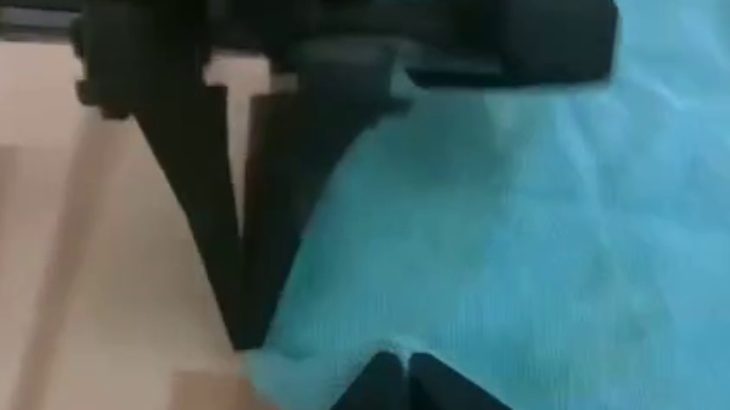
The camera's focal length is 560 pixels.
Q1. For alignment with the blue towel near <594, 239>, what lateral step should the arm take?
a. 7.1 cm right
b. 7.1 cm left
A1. a. 7.1 cm right

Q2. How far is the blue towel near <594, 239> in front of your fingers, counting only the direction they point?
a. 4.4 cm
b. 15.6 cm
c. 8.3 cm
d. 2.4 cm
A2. c. 8.3 cm

